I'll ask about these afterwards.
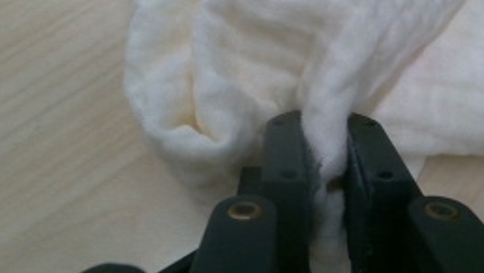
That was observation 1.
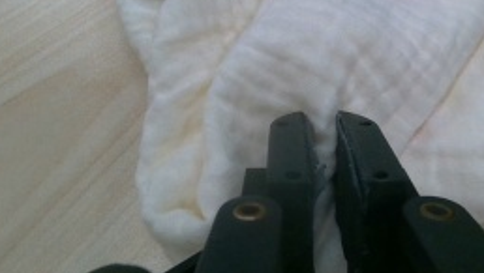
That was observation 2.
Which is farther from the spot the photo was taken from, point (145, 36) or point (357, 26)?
point (145, 36)

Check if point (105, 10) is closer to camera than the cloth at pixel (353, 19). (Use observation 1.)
no

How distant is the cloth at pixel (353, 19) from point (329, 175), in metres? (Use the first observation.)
around 0.043 m

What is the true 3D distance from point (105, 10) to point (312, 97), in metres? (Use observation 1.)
around 0.090 m

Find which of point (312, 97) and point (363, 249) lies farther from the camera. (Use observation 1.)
point (312, 97)

